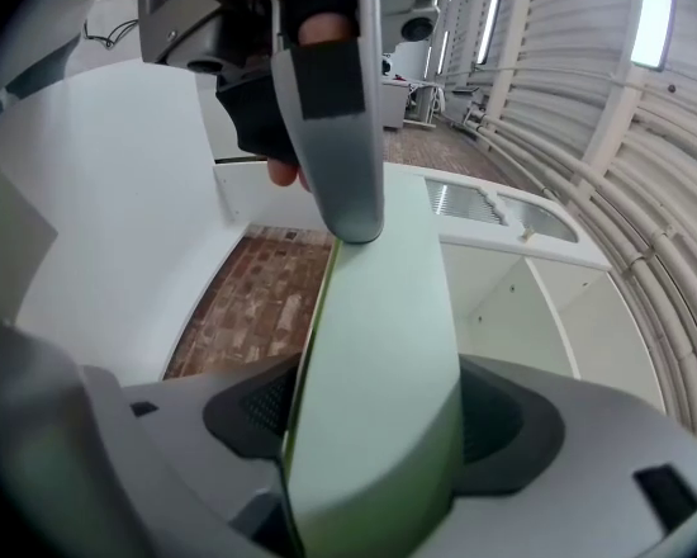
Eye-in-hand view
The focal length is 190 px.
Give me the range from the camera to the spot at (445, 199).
35 centimeters.
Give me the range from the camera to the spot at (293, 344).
50 centimeters.
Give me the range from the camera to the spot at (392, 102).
165 centimeters.
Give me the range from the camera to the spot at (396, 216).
11 centimeters.
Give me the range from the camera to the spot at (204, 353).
47 centimeters.
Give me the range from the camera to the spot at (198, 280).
52 centimeters.
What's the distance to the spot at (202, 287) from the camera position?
51 centimeters.
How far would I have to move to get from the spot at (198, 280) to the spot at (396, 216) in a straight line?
63 centimeters.
